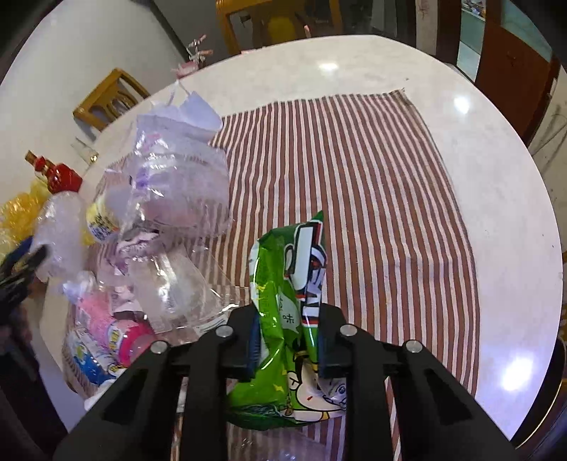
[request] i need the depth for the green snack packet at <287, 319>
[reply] 0.093 metres
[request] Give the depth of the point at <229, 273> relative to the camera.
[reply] 0.178 metres
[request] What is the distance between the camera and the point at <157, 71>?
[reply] 0.955 metres
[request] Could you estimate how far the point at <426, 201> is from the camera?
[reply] 0.158 metres
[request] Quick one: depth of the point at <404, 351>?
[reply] 0.064 metres
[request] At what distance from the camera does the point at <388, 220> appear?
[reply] 0.161 metres
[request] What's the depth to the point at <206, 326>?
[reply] 0.145 metres
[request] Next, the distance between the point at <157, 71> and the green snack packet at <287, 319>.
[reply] 1.665 metres
